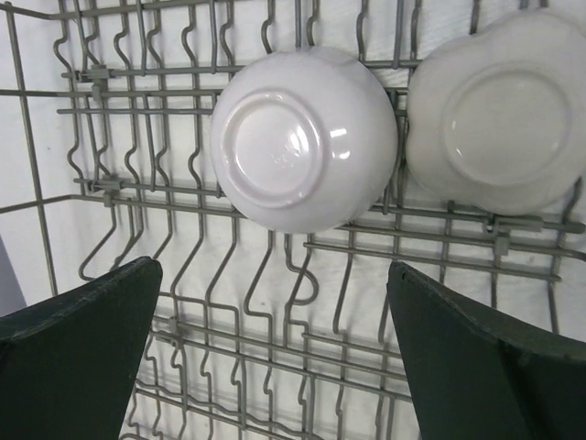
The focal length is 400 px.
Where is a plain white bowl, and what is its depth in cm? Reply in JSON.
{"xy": [302, 138], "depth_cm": 19.1}
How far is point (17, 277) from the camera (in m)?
0.416
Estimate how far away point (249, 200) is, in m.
0.214
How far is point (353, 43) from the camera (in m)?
0.229
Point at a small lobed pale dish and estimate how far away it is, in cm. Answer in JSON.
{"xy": [517, 110], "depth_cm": 16.4}
